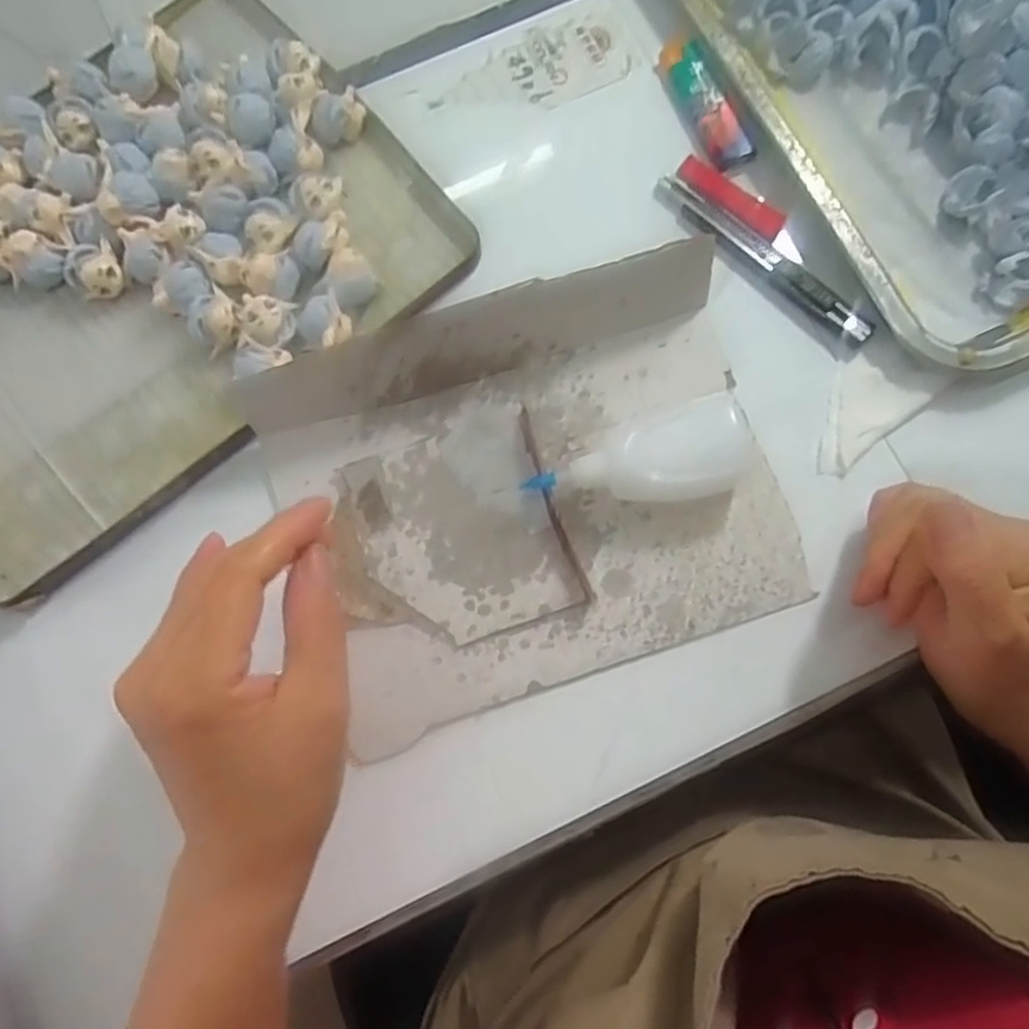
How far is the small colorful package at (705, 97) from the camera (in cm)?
41.0
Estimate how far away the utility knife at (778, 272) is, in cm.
38.6
